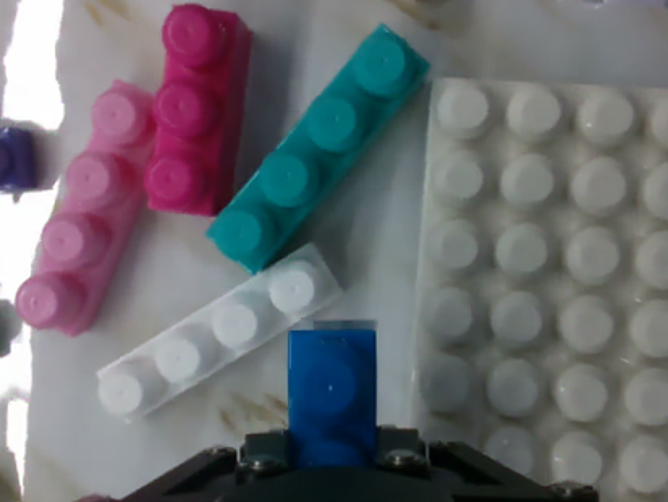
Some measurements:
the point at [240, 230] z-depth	325mm
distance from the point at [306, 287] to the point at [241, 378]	77mm
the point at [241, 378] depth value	388mm
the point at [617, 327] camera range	339mm
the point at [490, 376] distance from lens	341mm
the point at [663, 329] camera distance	331mm
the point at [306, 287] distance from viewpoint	343mm
